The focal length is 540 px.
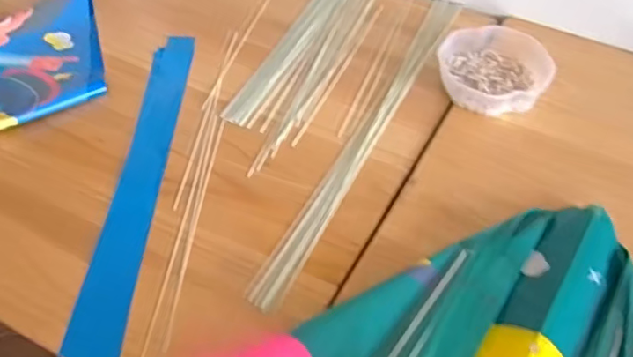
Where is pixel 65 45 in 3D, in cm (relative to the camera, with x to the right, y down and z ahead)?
(-39.0, -20.6, 89.0)

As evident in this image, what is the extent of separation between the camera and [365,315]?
531 mm

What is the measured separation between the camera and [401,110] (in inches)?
30.05

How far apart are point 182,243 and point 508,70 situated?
1.702 feet

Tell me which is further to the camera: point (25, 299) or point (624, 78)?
point (624, 78)

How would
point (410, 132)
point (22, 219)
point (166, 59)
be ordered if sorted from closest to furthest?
point (22, 219)
point (410, 132)
point (166, 59)

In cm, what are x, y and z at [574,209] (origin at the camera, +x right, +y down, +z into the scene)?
(30.0, 3.6, 60.9)

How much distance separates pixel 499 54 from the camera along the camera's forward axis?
809mm

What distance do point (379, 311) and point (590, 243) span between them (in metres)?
0.24

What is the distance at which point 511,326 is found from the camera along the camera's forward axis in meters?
0.51

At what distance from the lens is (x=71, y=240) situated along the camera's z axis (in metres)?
0.62

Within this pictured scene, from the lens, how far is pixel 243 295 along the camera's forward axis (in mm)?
573

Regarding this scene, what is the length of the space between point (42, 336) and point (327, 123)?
1.372ft

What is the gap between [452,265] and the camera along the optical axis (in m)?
0.55

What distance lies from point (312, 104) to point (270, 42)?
15.9 centimetres

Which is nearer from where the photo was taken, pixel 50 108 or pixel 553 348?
pixel 553 348

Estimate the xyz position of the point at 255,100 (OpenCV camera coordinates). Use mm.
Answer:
(-85, -110, 784)

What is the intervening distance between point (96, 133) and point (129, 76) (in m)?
0.13

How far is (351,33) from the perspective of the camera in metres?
0.89

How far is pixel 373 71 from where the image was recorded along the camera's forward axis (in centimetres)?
82.3

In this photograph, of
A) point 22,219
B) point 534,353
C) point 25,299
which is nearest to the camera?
point 534,353

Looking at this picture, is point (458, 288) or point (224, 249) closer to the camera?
point (458, 288)

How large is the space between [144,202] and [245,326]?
0.21m
